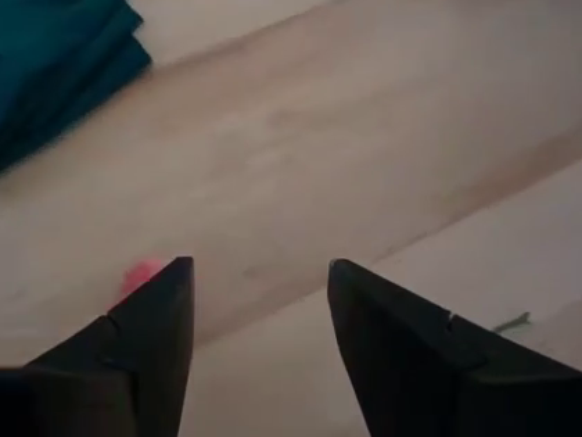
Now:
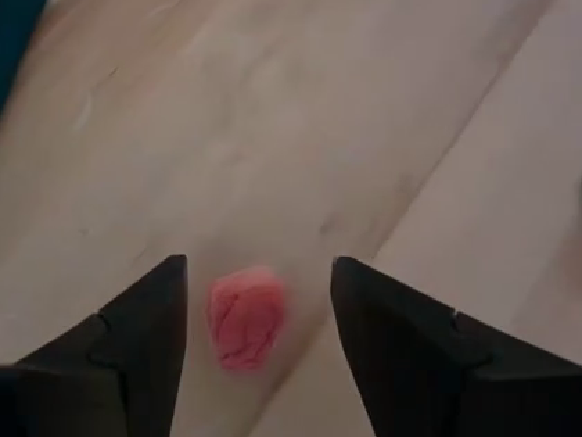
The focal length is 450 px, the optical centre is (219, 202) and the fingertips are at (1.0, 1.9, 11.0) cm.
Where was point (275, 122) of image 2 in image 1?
[253, 189]
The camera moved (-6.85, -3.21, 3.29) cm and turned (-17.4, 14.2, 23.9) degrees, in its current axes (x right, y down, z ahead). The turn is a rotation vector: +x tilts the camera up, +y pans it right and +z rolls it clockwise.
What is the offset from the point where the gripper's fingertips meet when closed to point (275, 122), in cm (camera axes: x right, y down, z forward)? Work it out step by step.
In image 1: (253, 189)
Lens distortion: small
Without the rotation = (253, 189) rotated by (17.4, -14.2, -23.9) degrees = (103, 59)
Shift in x = 103 - 275 = -172 px
Pixels from centre = 103 - 219 = -116 px
Depth = (focal length * move right - pixels from centre * move ahead) / shift = (450 * (-6.85) - (-116) * 3.29) / (-172) = (-3082.5 - (-381.64)) / (-172) = -2700.86 / (-172) = 15.7 cm
Right of the camera = (x - centre x) * depth / focal length = (275 - 219) * 15.7 / 450 = 2.0 cm
Down from the camera = (y - centre y) * depth / focal length = (122 - 202) * 15.7 / 450 = -2.8 cm
Offset = (right, down, depth) - fingertips = (2.0, -2.8, 15.7) - (1.0, 1.9, 11.0) = (1.0, -4.7, 4.7) cm
Would the fingertips close on that exact spot? no
